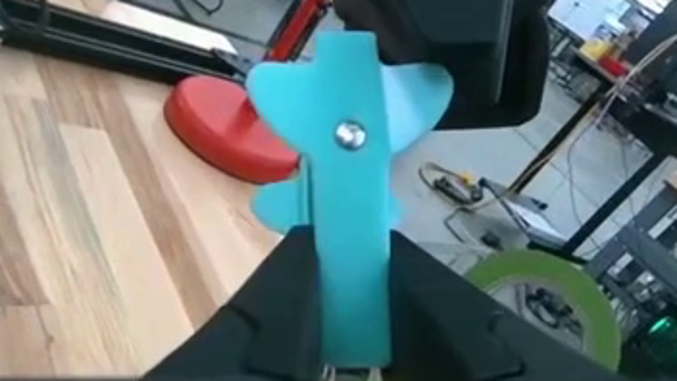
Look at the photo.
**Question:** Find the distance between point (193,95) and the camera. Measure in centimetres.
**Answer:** I'd estimate 60.7 cm.

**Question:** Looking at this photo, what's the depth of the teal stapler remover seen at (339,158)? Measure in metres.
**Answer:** 0.098 m or so.

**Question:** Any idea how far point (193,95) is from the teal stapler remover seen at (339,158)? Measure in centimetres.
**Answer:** Close to 53.7 cm.

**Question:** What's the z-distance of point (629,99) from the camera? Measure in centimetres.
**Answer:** Point (629,99) sits about 303.2 cm away.

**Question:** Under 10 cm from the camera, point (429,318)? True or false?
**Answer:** true

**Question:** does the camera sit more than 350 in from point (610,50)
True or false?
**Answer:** false

